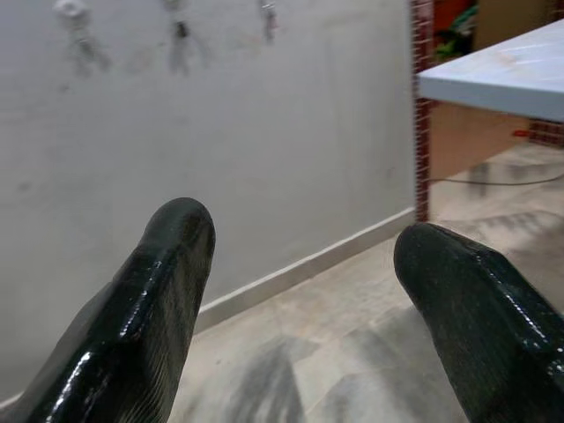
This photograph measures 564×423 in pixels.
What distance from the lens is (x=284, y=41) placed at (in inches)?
38.89

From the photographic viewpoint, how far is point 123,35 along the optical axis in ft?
2.781

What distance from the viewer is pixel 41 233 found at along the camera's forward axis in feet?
2.980

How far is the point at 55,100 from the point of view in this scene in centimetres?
84.3

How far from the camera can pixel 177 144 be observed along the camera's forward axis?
968 millimetres

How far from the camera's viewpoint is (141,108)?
0.907 m

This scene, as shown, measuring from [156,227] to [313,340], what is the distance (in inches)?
42.82

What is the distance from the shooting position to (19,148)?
0.845 meters

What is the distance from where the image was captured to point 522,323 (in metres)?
0.061

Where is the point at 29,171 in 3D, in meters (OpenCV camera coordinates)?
(-0.614, -0.093, 0.862)

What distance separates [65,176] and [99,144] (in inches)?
4.53

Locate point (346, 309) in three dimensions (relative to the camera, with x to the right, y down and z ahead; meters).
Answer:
(0.200, 0.324, 1.174)

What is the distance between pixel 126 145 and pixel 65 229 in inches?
10.57

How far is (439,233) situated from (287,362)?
1.055 m

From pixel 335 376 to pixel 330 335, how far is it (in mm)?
138

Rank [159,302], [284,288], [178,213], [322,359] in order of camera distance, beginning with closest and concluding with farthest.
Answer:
1. [159,302]
2. [178,213]
3. [322,359]
4. [284,288]

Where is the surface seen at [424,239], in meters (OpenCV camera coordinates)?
(0.036, 0.008, 0.094)

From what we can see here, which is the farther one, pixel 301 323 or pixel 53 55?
pixel 301 323

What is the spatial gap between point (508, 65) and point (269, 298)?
0.970 metres

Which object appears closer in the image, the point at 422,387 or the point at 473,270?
the point at 473,270

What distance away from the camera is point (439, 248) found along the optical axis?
8.5 cm

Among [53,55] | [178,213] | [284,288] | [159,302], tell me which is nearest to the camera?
[159,302]
